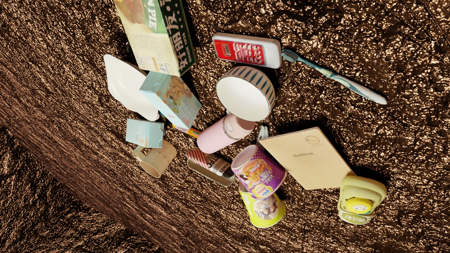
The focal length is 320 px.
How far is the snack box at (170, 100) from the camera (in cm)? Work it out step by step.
Endpoints: (148, 72), (195, 118)
Physical size ≈ 15.1 cm
Apparent size = sqrt((195 - 148)^2 + (118 - 72)^2) = 66 px
Distance from the camera = focal length * physical size / apparent size = 320 * 15.1 / 66 = 73.2 cm
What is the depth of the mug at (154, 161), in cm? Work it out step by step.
Endpoints: (167, 141), (145, 171)
Physical size ≈ 12.5 cm
Apparent size = sqrt((167 - 145)^2 + (171 - 141)^2) = 37 px
Distance from the camera = focal length * physical size / apparent size = 320 * 12.5 / 37 = 108.1 cm
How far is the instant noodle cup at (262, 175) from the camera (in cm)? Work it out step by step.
Endpoints: (238, 152), (276, 190)
Physical size ≈ 12.9 cm
Apparent size = sqrt((276 - 238)^2 + (190 - 152)^2) = 54 px
Distance from the camera = focal length * physical size / apparent size = 320 * 12.9 / 54 = 76.4 cm
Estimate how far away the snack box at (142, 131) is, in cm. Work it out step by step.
Endpoints: (125, 133), (163, 133)
Physical size ≈ 11.6 cm
Apparent size = 163 - 125 = 38 px
Distance from the camera = focal length * physical size / apparent size = 320 * 11.6 / 38 = 97.7 cm
